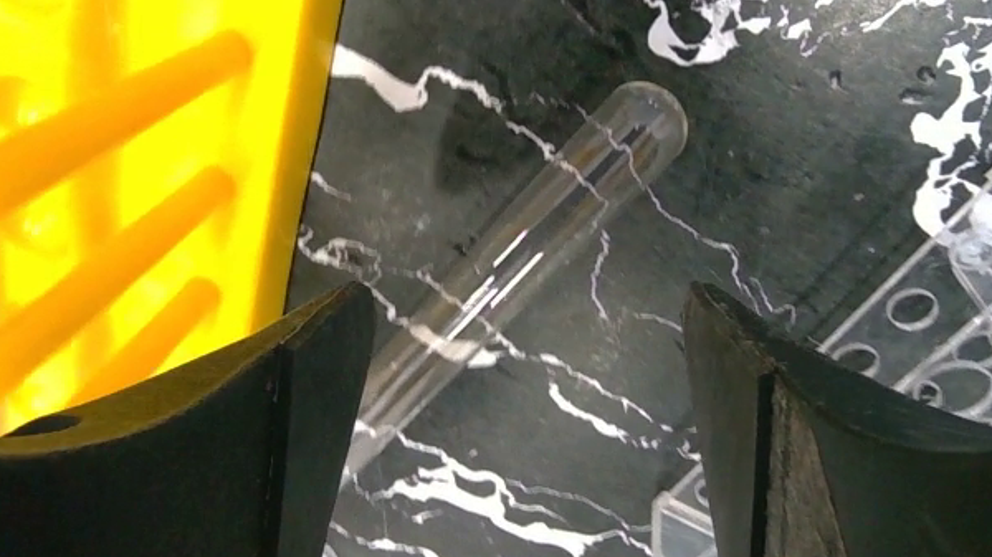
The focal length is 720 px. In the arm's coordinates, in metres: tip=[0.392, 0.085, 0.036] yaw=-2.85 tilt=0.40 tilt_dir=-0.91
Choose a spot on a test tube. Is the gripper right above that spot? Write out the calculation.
Test tube: at (523, 250)
Spot straight below the gripper: (542, 241)
Gap right in the picture ≈ -0.005 m
Gap up in the picture ≈ -0.003 m
Picture right, in the arm's axes = (cos(yaw), sin(yaw)) = (cos(-2.85), sin(-2.85)) = (-0.958, -0.287)
Picture up, in the arm's axes = (-sin(yaw), cos(yaw)) = (0.287, -0.958)
Move = gap right · picture right + gap up · picture up = -0.005 · (-0.958, -0.287) + (-0.003) · (0.287, -0.958) = (0.004, 0.004) m
Target = tip + move = (0.392, 0.085) + (0.004, 0.004) = (0.396, 0.089) m
Length of the move = √(0.004² + 0.004²) = 0.006 m
Lined up (within 0.02 m)? 0.006 < 0.02, so yes
